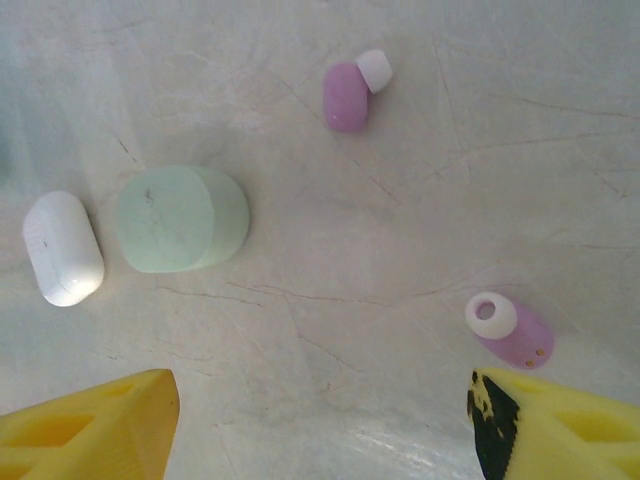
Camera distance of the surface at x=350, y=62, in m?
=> 0.13 meters
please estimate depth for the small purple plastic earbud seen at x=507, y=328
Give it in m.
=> 0.11 meters
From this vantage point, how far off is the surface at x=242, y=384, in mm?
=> 169 millimeters
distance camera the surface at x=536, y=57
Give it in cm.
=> 10 centimeters
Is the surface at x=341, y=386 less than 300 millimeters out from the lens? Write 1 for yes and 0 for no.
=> 1
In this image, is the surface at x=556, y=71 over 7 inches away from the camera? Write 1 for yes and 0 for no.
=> 0
